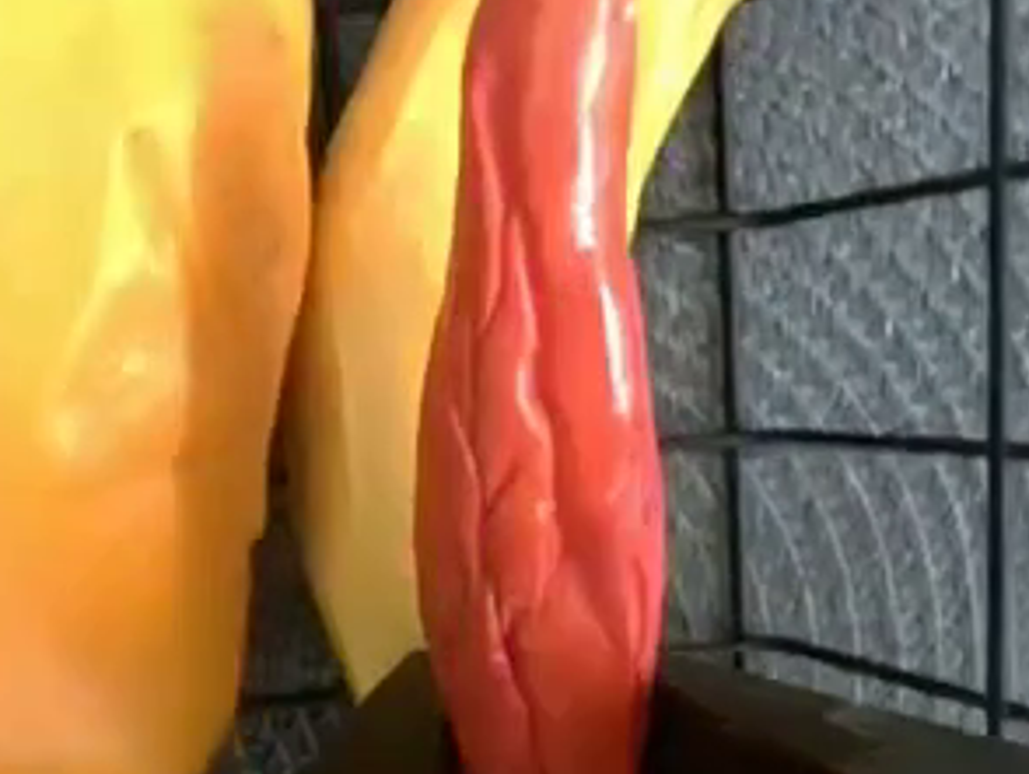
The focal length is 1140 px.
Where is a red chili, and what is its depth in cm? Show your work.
Location: (537, 443)
Edge pixels: (417, 519), (659, 517)
Size in the image = √((659 - 417)² + (519 - 517)²) = 242 px
Physical size ≈ 1.8 cm
Distance from the camera = focal length × physical size / size in the image = 1140 × 1.8 / 242 = 8.5 cm
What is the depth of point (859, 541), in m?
0.157
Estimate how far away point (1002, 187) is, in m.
0.149
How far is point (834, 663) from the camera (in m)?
0.159
